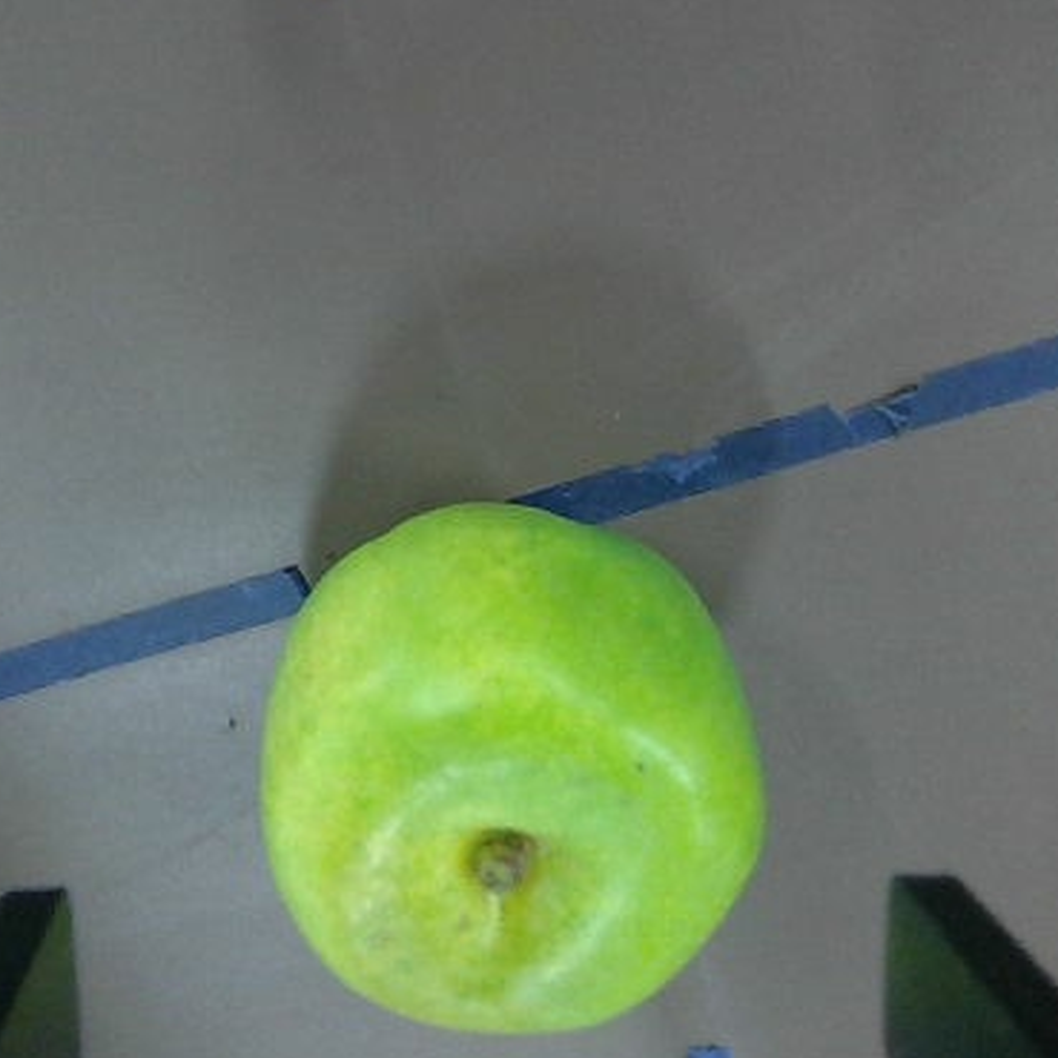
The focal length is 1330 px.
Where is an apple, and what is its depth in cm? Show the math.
Pixel: (511, 775)
Opposite edges: (513, 506), (513, 1030)
Size in the image = 1030 - 506 = 524 px
Actual size ≈ 7.9 cm
Distance = focal length * actual size / size in the image = 1330 * 7.9 / 524 = 20.1 cm
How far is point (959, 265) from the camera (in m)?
0.223
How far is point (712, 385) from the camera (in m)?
0.231
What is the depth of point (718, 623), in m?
0.250
